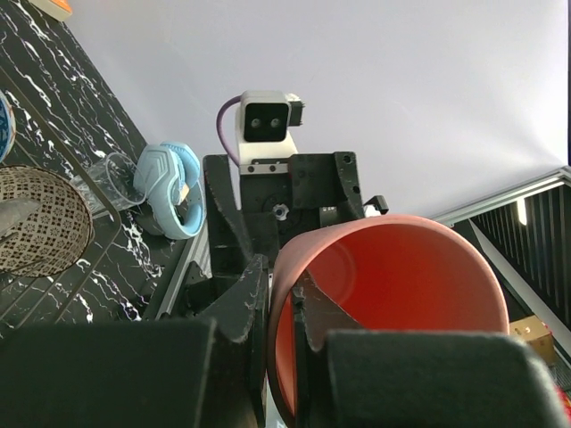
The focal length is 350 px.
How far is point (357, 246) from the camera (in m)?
0.18
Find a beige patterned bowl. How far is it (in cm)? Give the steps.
Location: (54, 236)
Edge pixels: (46, 170), (46, 275)
Apparent span = 275 − 170 = 105 px
True span ≈ 10.9 cm
Depth = focal length × true span ÷ apparent span = 350 × 10.9 ÷ 105 = 36.3 cm
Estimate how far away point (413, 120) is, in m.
0.85
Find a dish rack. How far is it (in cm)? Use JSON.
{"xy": [27, 104], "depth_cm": 50.9}
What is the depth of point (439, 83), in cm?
80.9
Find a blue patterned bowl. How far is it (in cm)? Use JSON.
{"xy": [6, 115], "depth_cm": 32.8}
